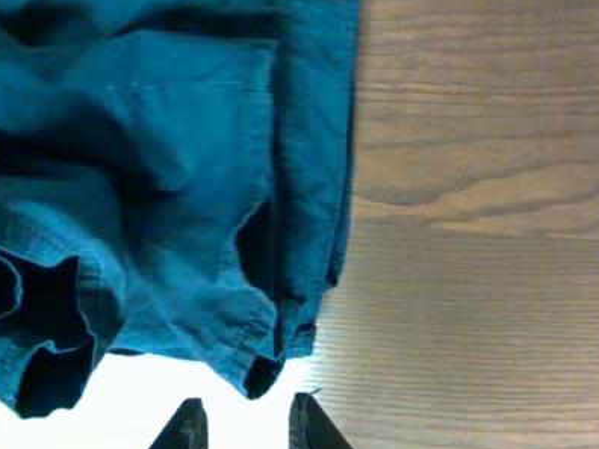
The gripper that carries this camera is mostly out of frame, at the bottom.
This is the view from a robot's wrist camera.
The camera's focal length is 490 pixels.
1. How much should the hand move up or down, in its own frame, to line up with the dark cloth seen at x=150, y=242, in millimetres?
45 millimetres down
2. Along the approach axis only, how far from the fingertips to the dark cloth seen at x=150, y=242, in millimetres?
199 millimetres
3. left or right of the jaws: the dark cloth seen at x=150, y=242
Left
